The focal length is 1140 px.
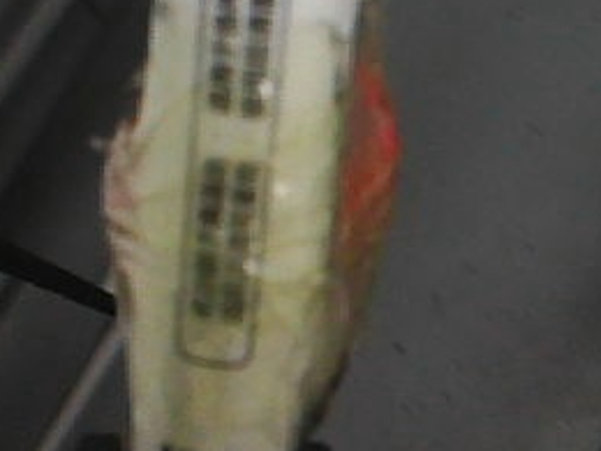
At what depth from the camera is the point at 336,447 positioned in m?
1.033

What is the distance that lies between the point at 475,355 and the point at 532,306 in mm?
67

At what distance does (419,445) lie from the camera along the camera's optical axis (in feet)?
3.365

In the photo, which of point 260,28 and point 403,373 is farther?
point 403,373

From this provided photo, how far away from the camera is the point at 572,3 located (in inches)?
42.89

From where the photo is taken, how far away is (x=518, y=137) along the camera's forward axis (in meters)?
1.069

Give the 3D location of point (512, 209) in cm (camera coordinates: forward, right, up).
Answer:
(105.7, 19.1, 1.5)

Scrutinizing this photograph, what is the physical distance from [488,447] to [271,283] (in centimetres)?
97.8

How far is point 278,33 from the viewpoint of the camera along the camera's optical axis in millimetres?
71

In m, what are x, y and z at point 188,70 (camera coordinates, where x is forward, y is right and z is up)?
(0.071, -0.007, 0.010)

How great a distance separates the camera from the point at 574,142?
3.487 ft

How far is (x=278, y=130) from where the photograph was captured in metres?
0.072

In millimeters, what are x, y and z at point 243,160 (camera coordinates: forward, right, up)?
(72, -4, 4)

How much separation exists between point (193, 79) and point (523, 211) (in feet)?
3.304

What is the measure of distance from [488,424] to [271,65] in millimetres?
985

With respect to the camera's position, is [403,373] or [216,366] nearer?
[216,366]

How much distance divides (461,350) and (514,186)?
6.22 inches

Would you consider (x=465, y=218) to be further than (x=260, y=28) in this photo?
Yes

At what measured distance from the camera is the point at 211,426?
8.0 cm

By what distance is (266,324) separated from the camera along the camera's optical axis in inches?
3.02

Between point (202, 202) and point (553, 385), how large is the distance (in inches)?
38.92
